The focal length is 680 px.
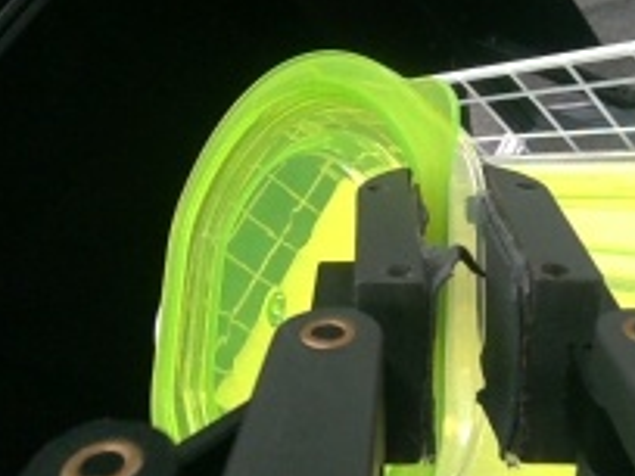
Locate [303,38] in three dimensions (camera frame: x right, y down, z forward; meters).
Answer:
(-0.026, -0.393, 1.318)

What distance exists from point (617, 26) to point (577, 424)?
184.0 centimetres

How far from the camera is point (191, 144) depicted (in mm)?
1230

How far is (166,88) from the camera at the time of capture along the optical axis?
119.2cm

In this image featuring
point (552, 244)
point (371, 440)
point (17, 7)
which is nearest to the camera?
point (371, 440)

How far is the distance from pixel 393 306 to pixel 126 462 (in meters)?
0.033

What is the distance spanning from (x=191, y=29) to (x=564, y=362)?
1.214 m

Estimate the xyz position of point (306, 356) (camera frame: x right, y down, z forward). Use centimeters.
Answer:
(-0.1, 1.2, 7.1)

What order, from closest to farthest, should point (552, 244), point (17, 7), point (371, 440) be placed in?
point (371, 440) → point (552, 244) → point (17, 7)

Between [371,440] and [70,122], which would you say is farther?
[70,122]

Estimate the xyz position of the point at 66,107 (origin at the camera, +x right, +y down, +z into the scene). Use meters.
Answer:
(-0.396, -0.210, 1.110)

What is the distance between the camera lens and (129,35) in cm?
114.6

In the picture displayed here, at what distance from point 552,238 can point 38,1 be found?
113.5cm

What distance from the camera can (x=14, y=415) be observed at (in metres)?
1.128

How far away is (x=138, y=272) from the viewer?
120.4 centimetres

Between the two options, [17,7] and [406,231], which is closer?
[406,231]

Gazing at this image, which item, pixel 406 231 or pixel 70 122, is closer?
pixel 406 231

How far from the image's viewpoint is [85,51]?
111.1 cm

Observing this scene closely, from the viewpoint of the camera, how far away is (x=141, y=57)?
1161 mm

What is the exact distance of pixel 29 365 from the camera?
1130 millimetres

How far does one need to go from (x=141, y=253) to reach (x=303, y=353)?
3.837ft

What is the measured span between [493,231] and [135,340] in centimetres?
118.5

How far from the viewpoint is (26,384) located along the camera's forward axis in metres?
1.131
